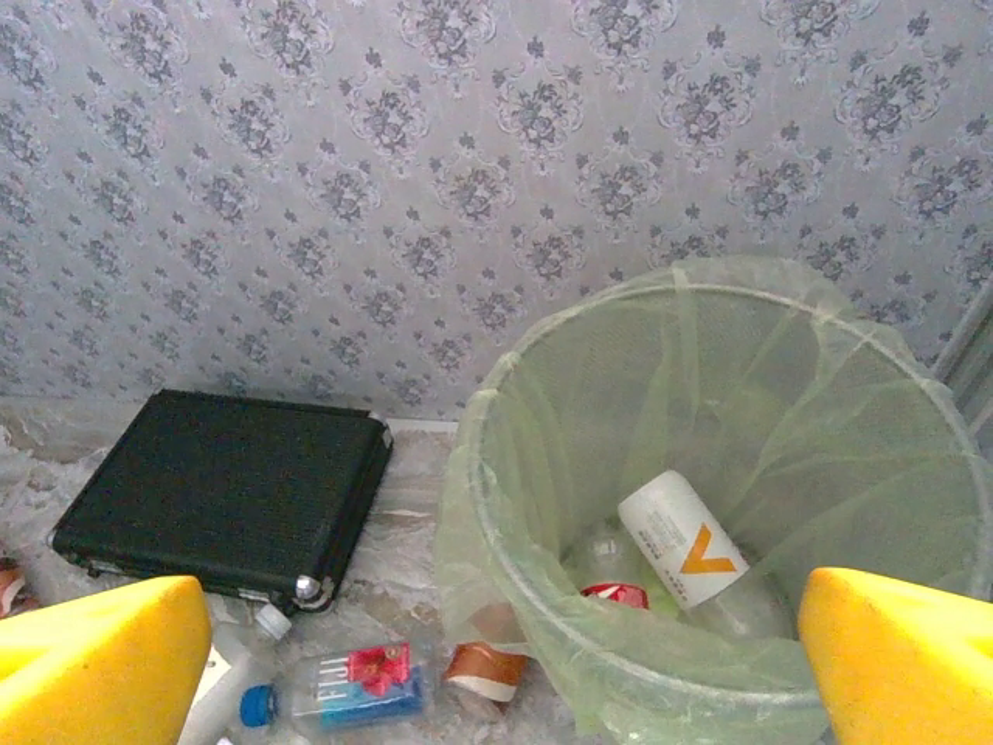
How far forward until the jaws are level with the white-capped bottle seen at [725, 598], in cm? Roughly is fine. Answer: 29 cm from the fingertips.
Is the bin seen at [736, 373] at a distance of less than 25 cm from the tips of the gripper fingers? Answer: no
What's the horizontal offset of the white-capped bottle seen at [725, 598] from the tool tip in this view, in cm? Roughly is fine. Answer: It's 18 cm to the right.
